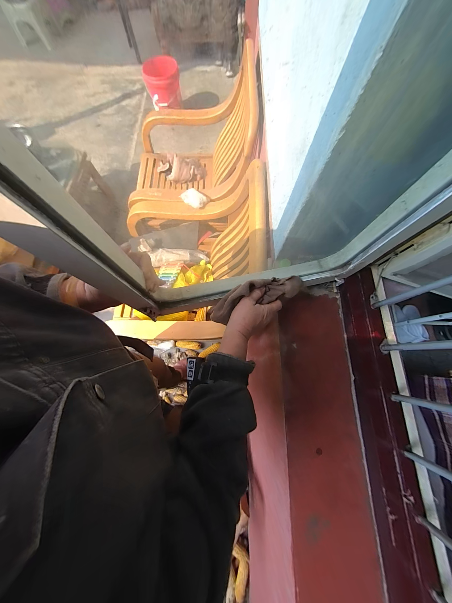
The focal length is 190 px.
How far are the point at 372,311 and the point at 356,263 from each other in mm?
151

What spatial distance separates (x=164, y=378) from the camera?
3.087 ft

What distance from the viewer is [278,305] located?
0.40 m

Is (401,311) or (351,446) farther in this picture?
(401,311)

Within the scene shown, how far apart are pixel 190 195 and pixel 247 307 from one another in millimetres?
890

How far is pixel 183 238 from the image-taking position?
1182 millimetres

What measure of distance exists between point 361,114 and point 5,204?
1.141ft

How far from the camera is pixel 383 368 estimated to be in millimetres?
448

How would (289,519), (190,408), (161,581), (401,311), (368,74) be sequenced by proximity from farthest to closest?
(401,311) → (289,519) → (190,408) → (368,74) → (161,581)

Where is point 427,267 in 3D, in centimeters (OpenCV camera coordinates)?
(46.3, -7.8, 43.7)

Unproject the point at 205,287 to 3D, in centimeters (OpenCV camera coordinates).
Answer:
(-4.6, -3.1, 41.6)

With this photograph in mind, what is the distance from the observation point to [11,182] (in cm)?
12.2

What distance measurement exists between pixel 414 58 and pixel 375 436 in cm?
60.1

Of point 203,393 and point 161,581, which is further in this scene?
point 203,393

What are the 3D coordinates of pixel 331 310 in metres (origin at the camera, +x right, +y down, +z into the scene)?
(0.286, 0.025, 0.515)

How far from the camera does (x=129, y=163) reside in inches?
79.11

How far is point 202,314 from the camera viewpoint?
3.483 feet

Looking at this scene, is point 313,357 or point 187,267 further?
point 187,267

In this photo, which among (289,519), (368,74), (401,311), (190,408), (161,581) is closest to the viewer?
(161,581)

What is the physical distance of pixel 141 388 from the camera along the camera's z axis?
23.3 cm

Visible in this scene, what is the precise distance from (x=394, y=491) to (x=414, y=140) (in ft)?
2.00

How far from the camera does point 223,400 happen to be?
0.27 metres

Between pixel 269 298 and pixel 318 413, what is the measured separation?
0.29 meters
